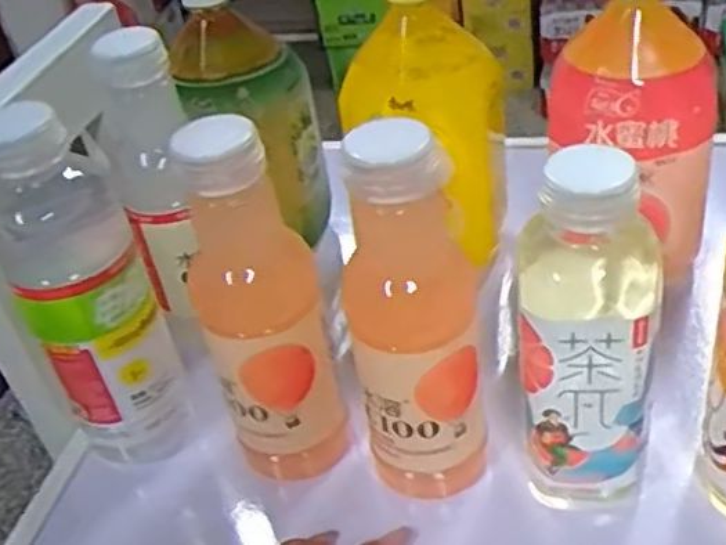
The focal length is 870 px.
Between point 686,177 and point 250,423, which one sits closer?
point 250,423

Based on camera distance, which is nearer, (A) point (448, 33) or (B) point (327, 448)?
(B) point (327, 448)

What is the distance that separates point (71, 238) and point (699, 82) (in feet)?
1.16

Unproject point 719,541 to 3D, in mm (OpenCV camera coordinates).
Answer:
(181, 136, 432)

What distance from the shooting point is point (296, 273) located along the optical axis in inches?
16.29

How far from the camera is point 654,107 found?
0.49m

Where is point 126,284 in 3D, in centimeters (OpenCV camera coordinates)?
(-11.8, 0.6, 43.7)

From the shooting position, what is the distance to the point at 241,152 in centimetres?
38.0

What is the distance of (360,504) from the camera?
1.602ft

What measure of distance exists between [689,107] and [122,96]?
1.051 ft

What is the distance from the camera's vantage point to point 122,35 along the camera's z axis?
1.600ft

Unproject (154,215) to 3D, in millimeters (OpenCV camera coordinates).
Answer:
(-123, -34, 515)

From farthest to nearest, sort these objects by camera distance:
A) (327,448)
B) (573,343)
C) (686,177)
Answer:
1. (686,177)
2. (327,448)
3. (573,343)

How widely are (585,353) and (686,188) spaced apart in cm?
20.1

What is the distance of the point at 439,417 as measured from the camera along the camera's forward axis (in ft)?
1.38

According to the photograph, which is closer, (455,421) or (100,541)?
(455,421)

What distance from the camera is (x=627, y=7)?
19.46 inches

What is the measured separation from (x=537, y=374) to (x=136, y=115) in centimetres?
27.9

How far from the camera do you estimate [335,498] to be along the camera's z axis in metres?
0.49

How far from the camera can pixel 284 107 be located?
0.57 metres

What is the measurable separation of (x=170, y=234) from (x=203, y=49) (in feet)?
0.46

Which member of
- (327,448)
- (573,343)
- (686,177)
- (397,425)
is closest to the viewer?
(573,343)

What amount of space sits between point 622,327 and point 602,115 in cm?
17.4
